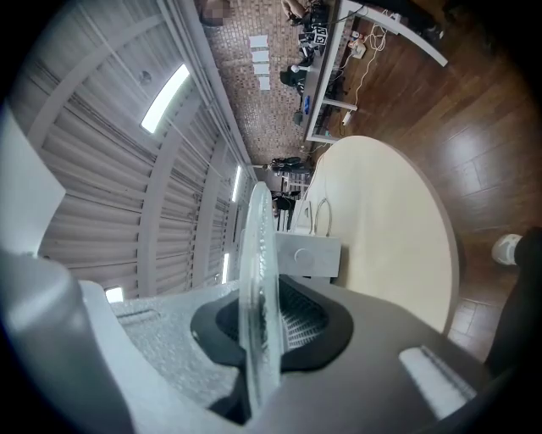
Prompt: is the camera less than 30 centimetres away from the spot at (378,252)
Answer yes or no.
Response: Yes.

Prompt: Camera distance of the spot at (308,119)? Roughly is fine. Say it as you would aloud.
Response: Eighty-nine centimetres.

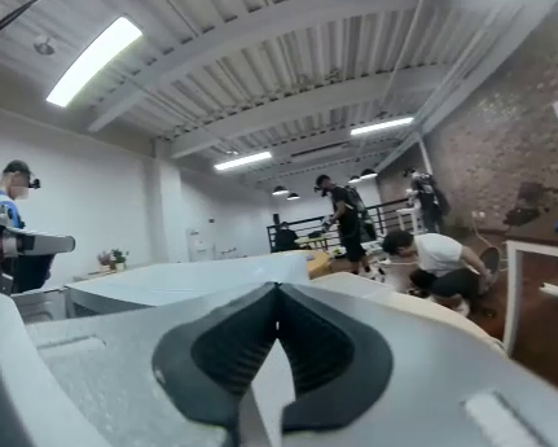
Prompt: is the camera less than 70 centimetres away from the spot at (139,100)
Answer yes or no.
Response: No.

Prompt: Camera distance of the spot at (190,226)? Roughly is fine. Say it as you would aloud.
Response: Three hundred eighty-eight centimetres.

